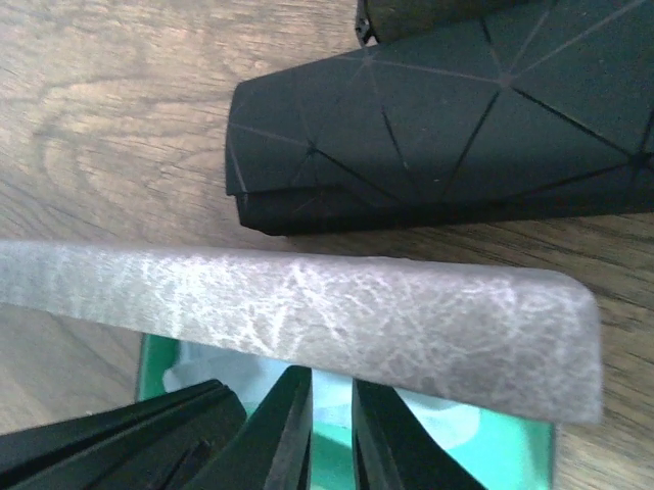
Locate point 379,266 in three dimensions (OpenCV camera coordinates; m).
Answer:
(0.008, 0.003, 0.059)

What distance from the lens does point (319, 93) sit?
0.124 m

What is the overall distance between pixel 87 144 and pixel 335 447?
22.3 centimetres

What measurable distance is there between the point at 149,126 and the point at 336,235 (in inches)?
5.14

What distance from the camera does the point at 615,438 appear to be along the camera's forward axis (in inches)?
4.31

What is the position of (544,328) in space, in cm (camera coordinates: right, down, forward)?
(2.6, 1.0, 4.8)

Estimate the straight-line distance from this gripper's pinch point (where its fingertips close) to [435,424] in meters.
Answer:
0.051

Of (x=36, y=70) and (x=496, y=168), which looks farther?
(x=36, y=70)

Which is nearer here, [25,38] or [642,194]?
[642,194]

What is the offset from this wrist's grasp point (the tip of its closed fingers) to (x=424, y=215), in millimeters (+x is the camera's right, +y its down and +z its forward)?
(28, -43, 25)

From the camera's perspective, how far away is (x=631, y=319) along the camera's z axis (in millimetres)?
111

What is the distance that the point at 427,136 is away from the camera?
106 mm

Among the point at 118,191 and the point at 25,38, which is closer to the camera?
the point at 118,191

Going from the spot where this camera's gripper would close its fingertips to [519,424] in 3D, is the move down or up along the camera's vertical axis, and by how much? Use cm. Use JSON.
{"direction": "down", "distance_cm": 2.0}

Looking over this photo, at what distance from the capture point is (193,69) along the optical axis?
203 millimetres

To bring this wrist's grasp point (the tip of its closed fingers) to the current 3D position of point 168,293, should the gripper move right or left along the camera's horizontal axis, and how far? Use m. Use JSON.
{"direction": "left", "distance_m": 0.032}

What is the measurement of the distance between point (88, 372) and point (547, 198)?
0.775 feet

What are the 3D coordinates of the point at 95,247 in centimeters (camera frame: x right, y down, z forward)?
(-5.2, 0.1, 9.0)

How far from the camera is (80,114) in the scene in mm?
247

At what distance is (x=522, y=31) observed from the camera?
99 millimetres

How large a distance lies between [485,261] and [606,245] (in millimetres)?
33

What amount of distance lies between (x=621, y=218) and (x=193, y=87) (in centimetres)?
19.1

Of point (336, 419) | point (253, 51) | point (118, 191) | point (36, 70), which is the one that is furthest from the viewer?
point (36, 70)

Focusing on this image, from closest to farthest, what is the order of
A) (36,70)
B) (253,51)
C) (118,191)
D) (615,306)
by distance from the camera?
1. (615,306)
2. (253,51)
3. (118,191)
4. (36,70)

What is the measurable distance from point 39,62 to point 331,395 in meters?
0.304

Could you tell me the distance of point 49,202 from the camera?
0.253m

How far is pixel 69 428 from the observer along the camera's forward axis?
0.110m
